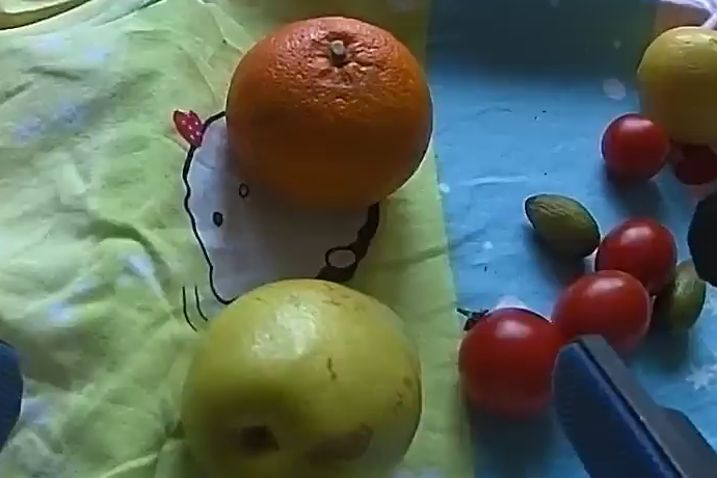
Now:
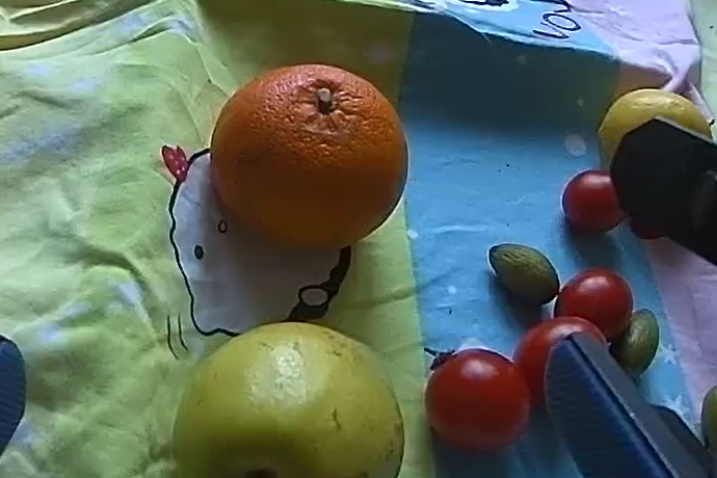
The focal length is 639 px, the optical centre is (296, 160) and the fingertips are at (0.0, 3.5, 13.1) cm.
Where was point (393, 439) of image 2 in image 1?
[402, 392]
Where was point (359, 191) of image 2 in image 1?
[380, 146]
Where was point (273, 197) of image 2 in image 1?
[290, 157]
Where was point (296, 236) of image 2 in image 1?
[316, 195]
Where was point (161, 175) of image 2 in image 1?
[173, 141]
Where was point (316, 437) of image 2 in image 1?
[308, 390]
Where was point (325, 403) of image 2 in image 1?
[317, 353]
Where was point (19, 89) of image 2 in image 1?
[30, 65]
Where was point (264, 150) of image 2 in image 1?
[277, 108]
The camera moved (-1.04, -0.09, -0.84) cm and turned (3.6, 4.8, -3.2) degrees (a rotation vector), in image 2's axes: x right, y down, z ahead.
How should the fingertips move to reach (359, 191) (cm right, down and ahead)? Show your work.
Match in image 1: (380, 146)
Lens distortion: small
Corrected for the turn = (380, 146) rotated by (-3.6, -4.8, 3.2) degrees = (326, 189)
Parallax in x = 326 - 359 = -33 px
Pixels from centre = 326 - 296 = 30 px
Depth = (focal length × move right - pixels from centre × move ahead) / parallax = (639 × (-1.04) - 30 × (-0.84)) / (-33) = (-664.56 - (-25.2)) / (-33) = -639.36 / (-33) = 19.4 cm
Right of the camera = (x - centre x) × depth / focal length = (359 - 296) × 19.4 / 639 = 1.9 cm
Down from the camera = (y - centre y) × depth / focal length = (191 - 160) × 19.4 / 639 = 0.9 cm
From the fingertips = (right, down, depth) - fingertips = (1.9, 0.9, 19.4) - (0.0, 3.5, 13.1) = (1.9, -2.6, 6.3) cm
Between the fingers? no
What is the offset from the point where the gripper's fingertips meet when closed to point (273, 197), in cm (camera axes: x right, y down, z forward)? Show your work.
Match in image 1: (290, 157)
Lens distortion: small
Corrected for the turn = (290, 157) rotated by (-3.6, -4.8, 3.2) degrees = (235, 195)
Parallax in x = 235 - 273 = -38 px
Pixels from centre = 235 - 296 = -61 px
Depth = (focal length × move right - pixels from centre × move ahead) / parallax = (639 × (-1.04) - (-61) × (-0.84)) / (-38) = (-664.56 - 51.24) / (-38) = -715.8 / (-38) = 18.8 cm
Right of the camera = (x - centre x) × depth / focal length = (273 - 296) × 18.8 / 639 = -0.7 cm
Down from the camera = (y - centre y) × depth / focal length = (197 - 160) × 18.8 / 639 = 1.1 cm
From the fingertips = (right, down, depth) - fingertips = (-0.7, 1.1, 18.8) - (0.0, 3.5, 13.1) = (-0.7, -2.4, 5.7) cm
Between the fingers? no
